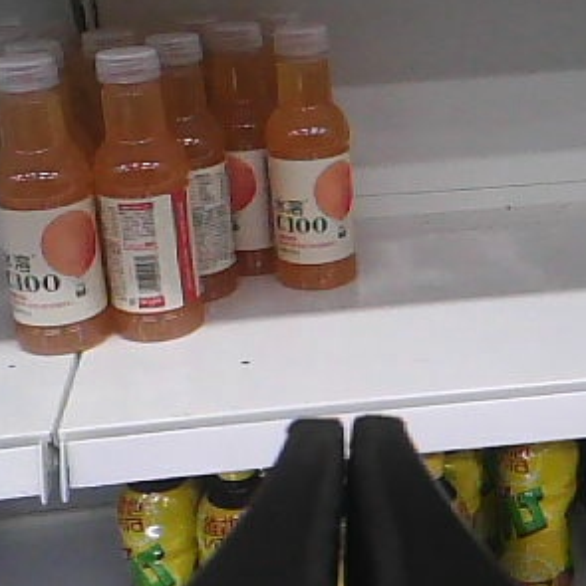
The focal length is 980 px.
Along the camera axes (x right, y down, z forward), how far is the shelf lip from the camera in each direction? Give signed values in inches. (4.0, 3.6, 23.6)
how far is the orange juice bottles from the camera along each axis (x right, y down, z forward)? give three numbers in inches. (-5.0, -1.3, 25.6)
